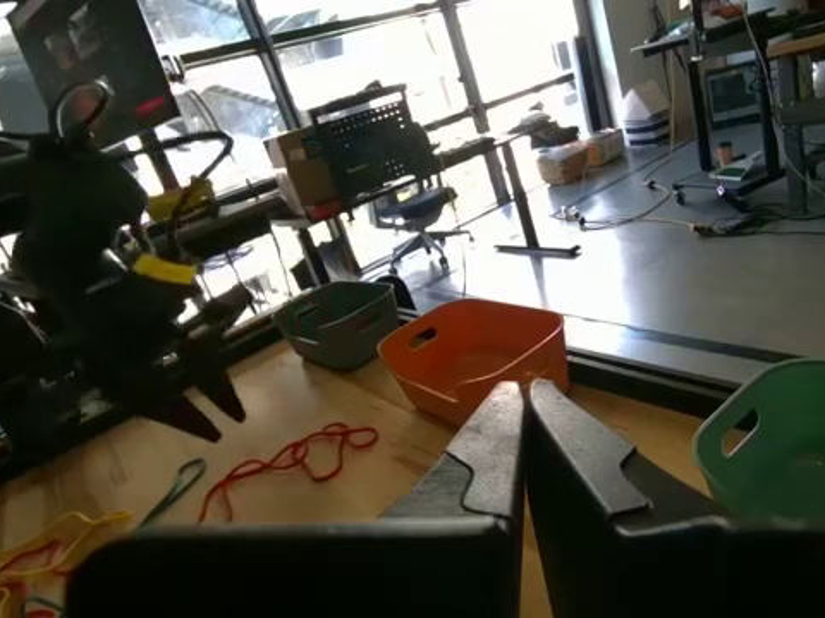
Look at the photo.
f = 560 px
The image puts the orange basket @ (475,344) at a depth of 51.7 cm.
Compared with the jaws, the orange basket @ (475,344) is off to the left.
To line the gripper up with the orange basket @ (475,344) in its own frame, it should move 1.3 cm left and 15.5 cm down.
